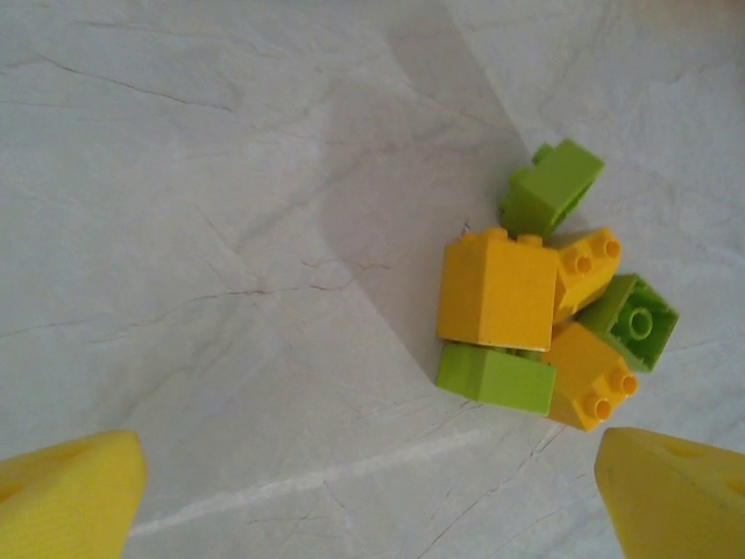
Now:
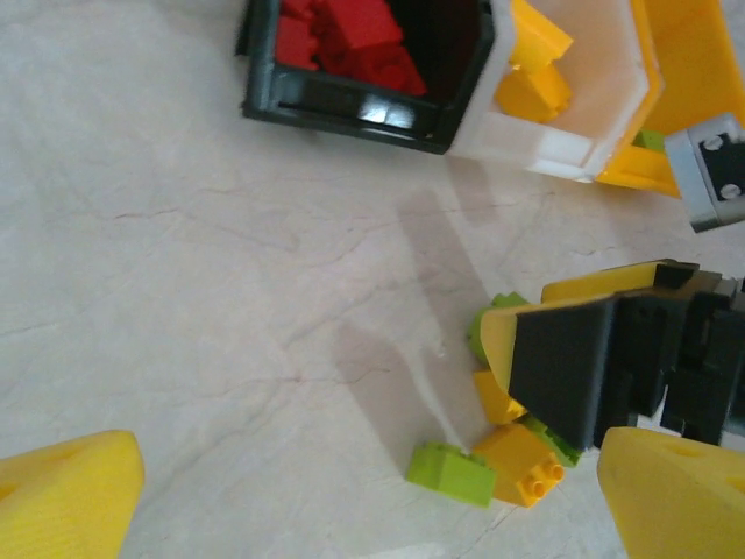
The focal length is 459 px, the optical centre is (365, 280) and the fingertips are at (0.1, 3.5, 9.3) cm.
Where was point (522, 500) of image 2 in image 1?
[579, 422]
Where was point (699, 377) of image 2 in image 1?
out of view
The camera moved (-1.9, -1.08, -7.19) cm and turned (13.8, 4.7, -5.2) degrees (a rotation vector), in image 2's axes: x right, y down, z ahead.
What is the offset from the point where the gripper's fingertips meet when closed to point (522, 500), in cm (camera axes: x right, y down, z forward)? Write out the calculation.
Match in image 1: (579, 422)
Lens distortion: small
With the camera's turn undone = (579, 422) rotated by (-13.8, -4.7, 5.2) degrees = (537, 567)
Parallax in y = 567 - 500 = 67 px
Pixels from centre = 567 - 280 = 287 px
Depth = (focal length × move down - pixels from centre × move ahead) / parallax = (459 × (-1.08) - 287 × (-7.19)) / 67 = (-495.72 - (-2063.53)) / 67 = 1567.81 / 67 = 23.4 cm
Right of the camera = (x - centre x) × depth / focal length = (522 - 365) × 23.4 / 459 = 8.0 cm
Down from the camera = (y - centre y) × depth / focal length = (500 - 280) × 23.4 / 459 = 11.2 cm
Offset = (right, down, depth) - fingertips = (8.0, 11.2, 23.4) - (0.1, 3.5, 9.3) = (7.9, 7.7, 14.1) cm
Is that point where the fingertips would close? no
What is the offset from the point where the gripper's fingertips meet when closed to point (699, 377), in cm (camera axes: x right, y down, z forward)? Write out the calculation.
Match in image 1: out of view, so can't triangulate
Depth by eye ≈ 15.3 cm
Right of the camera ≈ 11.3 cm
Down from the camera ≈ 3.3 cm
Offset = (right, down, depth) - fingertips = (11.3, 3.3, 15.3) - (0.1, 3.5, 9.3) = (11.2, -0.2, 6.0) cm
Is that point where the fingertips would close? no
